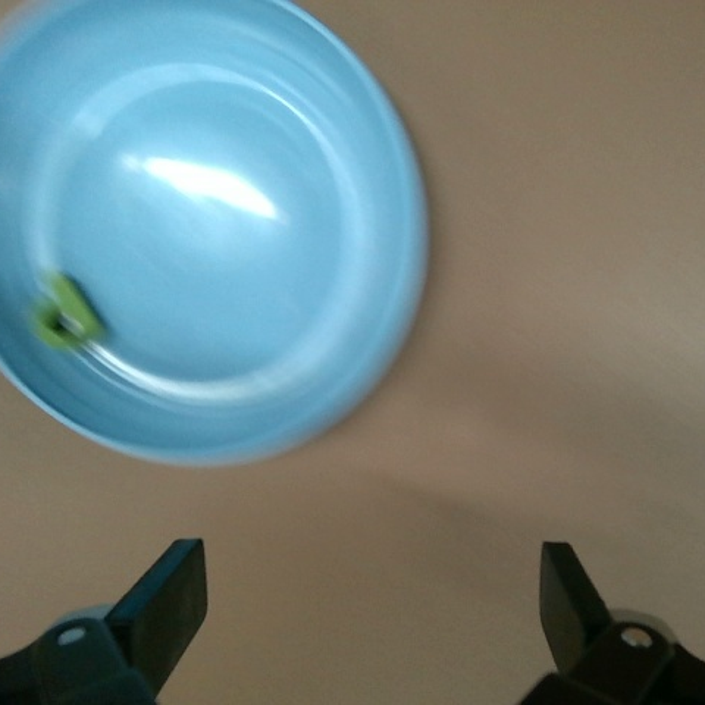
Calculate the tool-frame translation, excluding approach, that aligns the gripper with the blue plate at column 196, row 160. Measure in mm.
It's 84 mm to the left and 142 mm up in the gripper's frame.

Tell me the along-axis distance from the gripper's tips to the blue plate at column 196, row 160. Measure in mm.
98 mm forward.

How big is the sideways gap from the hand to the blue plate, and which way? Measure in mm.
It's 84 mm to the left.

